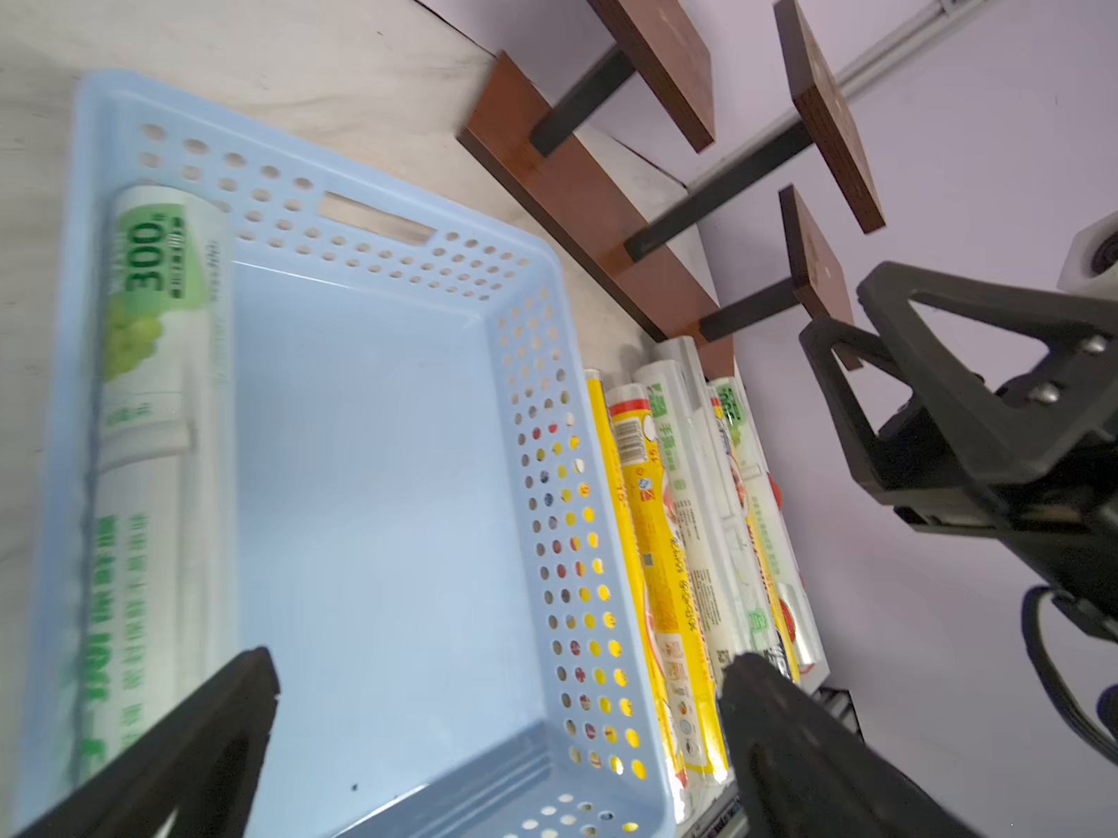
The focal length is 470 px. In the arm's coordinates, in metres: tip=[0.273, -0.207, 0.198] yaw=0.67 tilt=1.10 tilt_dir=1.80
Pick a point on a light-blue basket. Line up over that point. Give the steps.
Light-blue basket: pixel (430, 612)
Where the gripper would land: (262, 672)
Error right in the picture ≈ 0.088 m
Error up in the picture ≈ 0.029 m
Picture right, in the arm's axes = (cos(yaw), sin(yaw)) = (cos(0.67), sin(0.67)) = (0.784, 0.621)
Picture up, in the arm's axes = (-sin(yaw), cos(yaw)) = (-0.621, 0.784)
Move = error right × picture right + error up × picture up = 0.088 × (0.784, 0.621) + 0.029 × (-0.621, 0.784) = (0.051, 0.077) m
Goal = tip + move = (0.273, -0.207) + (0.051, 0.077) = (0.324, -0.130) m
Length of the move = √(0.051² + 0.077²) = 0.092 m
Lined up before the move (within 0.02 m)? 0.092 ≥ 0.02, so no
